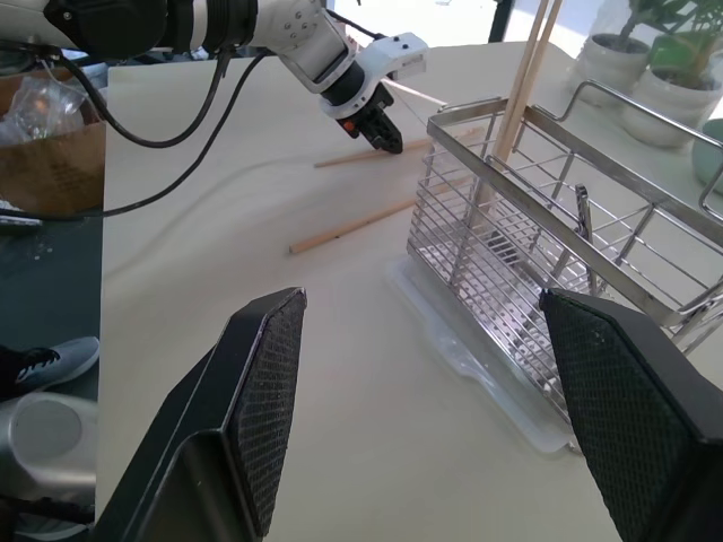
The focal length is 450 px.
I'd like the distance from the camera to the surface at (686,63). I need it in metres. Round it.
0.60 m
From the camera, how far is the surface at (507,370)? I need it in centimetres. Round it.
33 cm
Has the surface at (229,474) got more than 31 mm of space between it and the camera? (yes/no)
yes
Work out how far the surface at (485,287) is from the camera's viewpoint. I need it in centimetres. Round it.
34 cm
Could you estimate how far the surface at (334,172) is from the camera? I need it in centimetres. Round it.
49 cm
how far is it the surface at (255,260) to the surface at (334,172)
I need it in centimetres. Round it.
16 cm
